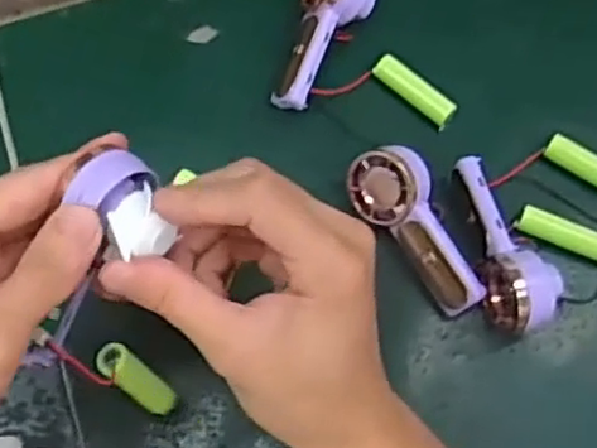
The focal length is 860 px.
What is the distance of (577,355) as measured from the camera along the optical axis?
1.429 ft

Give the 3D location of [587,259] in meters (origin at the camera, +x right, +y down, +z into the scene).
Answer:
(0.150, 0.018, 0.448)

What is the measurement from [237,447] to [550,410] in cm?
15.7

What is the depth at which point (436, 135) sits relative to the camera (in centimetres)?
47.0

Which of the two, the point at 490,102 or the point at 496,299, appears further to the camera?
the point at 490,102

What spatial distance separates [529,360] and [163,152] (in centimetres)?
22.5

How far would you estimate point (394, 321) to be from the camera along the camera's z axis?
0.45 metres

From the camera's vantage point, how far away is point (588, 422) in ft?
1.41

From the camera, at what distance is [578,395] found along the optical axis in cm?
43.0

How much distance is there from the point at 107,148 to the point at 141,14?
0.674 feet

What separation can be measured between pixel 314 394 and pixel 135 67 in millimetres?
250

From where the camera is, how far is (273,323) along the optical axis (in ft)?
1.02

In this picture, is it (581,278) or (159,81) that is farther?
(159,81)

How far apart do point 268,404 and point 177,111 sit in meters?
0.22

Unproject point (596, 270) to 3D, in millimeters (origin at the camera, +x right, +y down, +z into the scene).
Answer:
(153, 24, 445)

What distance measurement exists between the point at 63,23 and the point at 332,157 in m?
0.17

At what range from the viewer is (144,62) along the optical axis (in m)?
0.49

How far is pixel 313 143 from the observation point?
47.6 centimetres

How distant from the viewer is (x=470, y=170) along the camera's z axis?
17.54 inches

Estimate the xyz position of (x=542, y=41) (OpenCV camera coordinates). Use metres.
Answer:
(0.140, -0.106, 0.498)

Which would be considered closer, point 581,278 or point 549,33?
point 581,278
